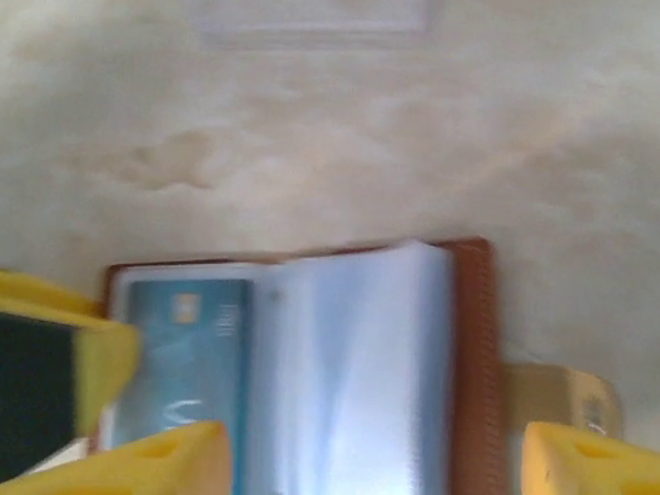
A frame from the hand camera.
Input: What is the distance between the camera and the point at 610,427 in centimeters? Leave out the unit.
Output: 16.9
Input: Out of the point at 650,348 and the point at 186,176, which is closer in?
Output: point at 650,348
Input: If I'm looking through this camera, how far away is the point at 330,213 in centimeters? Leave out the unit.
Output: 21.8
Input: I want to know how far the point at 610,427 is from the point at 650,348. Report lengths in centimeters. Leave out the unit.
Output: 2.8
